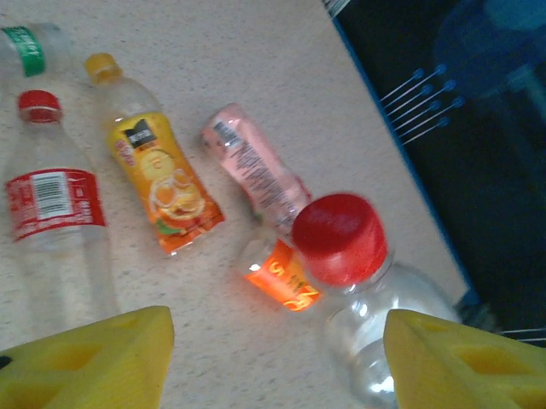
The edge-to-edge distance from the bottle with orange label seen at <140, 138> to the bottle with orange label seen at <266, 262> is 1.8 inches.
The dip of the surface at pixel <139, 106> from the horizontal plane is 23 deg.
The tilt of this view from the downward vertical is 42 deg.
